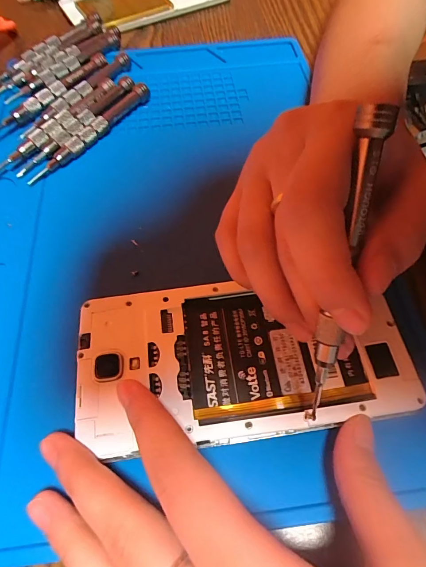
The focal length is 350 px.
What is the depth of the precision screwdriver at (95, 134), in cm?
22.3
